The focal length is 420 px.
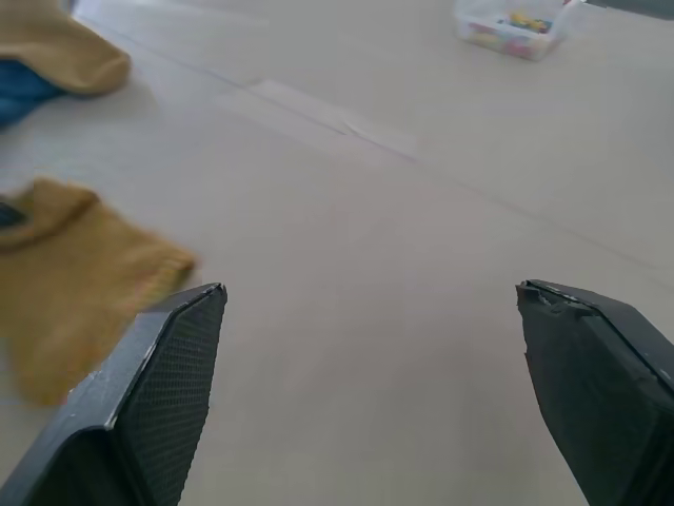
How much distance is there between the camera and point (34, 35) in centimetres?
36.8

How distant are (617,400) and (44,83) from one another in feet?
1.44

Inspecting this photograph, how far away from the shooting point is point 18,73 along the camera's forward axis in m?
0.35

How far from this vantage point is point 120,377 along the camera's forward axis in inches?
2.39

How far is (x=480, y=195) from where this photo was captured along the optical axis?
0.27m

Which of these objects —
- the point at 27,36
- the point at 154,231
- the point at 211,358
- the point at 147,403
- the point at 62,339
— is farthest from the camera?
the point at 27,36

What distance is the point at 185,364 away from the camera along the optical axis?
75mm

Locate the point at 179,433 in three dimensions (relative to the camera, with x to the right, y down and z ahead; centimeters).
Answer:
(-2.6, 3.1, 7.0)

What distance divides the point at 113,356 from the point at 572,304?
8.2 centimetres

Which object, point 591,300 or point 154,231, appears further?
point 154,231

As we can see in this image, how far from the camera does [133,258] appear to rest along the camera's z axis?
22.2 cm

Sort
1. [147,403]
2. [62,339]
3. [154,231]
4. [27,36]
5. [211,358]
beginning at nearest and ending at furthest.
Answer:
[147,403] → [211,358] → [62,339] → [154,231] → [27,36]

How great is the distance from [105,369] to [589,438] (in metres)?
0.08

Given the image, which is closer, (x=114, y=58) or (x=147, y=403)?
(x=147, y=403)

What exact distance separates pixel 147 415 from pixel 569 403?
0.07 meters

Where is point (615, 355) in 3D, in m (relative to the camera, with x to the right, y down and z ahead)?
(0.044, 0.016, 0.064)

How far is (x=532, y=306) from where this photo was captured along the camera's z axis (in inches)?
3.64

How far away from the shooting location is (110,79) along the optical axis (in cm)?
35.4

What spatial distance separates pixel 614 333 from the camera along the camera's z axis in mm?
68

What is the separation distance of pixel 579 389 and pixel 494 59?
0.42 meters

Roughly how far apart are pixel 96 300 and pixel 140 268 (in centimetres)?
2.6

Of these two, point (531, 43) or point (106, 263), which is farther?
point (531, 43)

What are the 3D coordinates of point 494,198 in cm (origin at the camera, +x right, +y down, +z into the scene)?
(10.6, -3.5, 26.7)
